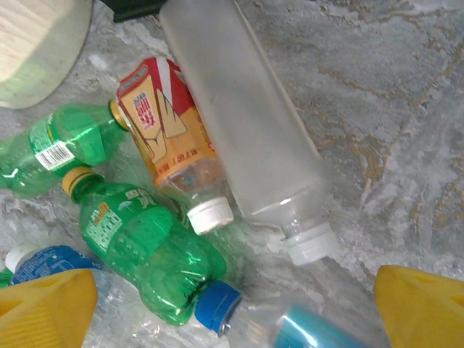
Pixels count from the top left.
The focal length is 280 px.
Someone meant to say 'the left one' of the green bottle @ column 134, row 233 and the blue-labelled bottle @ column 274, row 322, as the camera sees them, but said 'the right one' by mistake. Which did they intend, the green bottle @ column 134, row 233 or the blue-labelled bottle @ column 274, row 322?
the green bottle
To get the blue-labelled bottle @ column 274, row 322 sliding toward the green bottle @ column 134, row 233, which side of it do I hit, right or left, camera view?
right
